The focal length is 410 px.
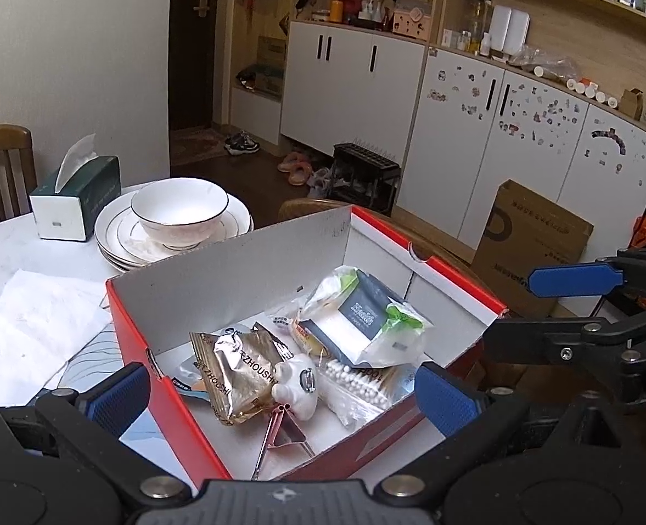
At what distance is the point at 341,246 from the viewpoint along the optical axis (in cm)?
48.6

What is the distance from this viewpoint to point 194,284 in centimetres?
36.7

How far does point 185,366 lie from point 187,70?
3004 millimetres

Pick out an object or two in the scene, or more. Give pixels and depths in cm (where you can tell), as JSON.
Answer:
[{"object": "green tissue box", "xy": [79, 201], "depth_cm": 47.2}, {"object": "white bowl", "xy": [178, 212], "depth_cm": 49.1}, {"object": "crumpled white paper", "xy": [24, 336], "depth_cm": 35.4}, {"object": "red box", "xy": [156, 368]}, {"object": "white pig figurine", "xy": [296, 385], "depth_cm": 30.5}, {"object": "gold foil packet", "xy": [239, 368], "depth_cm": 31.9}]

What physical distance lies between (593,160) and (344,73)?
1.408 meters

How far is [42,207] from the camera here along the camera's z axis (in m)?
0.469

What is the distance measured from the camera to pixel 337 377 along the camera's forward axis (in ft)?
1.096

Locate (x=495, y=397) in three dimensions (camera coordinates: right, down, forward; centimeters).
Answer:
(4.5, 3.4, 9.5)

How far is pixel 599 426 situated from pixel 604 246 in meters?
1.792

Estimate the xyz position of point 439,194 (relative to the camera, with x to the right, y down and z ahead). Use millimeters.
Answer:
(592, -341, 1999)

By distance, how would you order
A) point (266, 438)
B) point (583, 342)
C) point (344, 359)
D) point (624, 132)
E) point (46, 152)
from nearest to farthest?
point (583, 342)
point (266, 438)
point (344, 359)
point (46, 152)
point (624, 132)

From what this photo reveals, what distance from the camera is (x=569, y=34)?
1.458 metres

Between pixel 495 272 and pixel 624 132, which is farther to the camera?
pixel 495 272

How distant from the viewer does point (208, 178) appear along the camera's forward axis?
243.5 cm

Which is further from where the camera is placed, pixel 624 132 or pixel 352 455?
pixel 624 132

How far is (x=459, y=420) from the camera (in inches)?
4.19

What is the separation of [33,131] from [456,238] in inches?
73.89

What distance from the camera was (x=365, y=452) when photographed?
284mm
